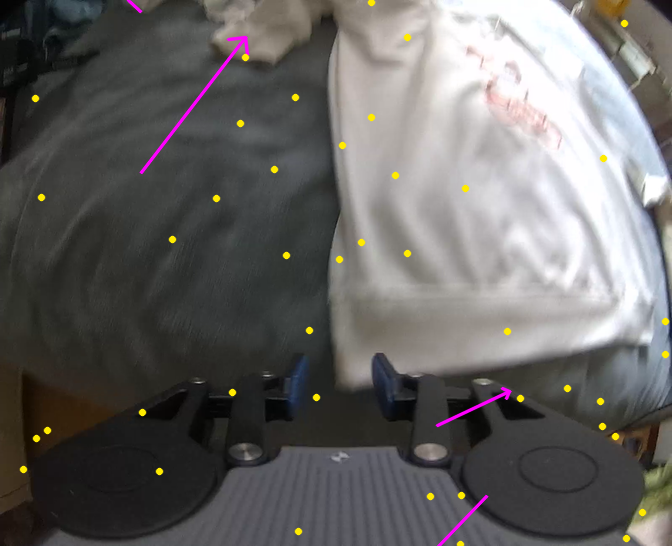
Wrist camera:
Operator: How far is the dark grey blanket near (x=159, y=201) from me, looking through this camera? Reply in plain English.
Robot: That's 21.6 cm.
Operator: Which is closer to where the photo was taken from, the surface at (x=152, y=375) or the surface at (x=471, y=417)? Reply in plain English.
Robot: It looks like the surface at (x=471, y=417) is nearer.
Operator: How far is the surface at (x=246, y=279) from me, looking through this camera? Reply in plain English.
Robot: 21.7 cm from the camera.
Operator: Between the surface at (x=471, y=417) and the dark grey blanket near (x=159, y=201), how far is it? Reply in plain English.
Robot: It's about 25.4 cm.
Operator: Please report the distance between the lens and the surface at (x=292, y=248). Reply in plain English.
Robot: That's 22.6 cm.
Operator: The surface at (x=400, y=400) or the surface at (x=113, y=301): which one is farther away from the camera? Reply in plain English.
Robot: The surface at (x=113, y=301) is farther.
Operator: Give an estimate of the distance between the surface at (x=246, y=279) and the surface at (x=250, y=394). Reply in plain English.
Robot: Somewhere around 14.0 cm.
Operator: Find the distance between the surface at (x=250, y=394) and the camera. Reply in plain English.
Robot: 8.8 cm, roughly.
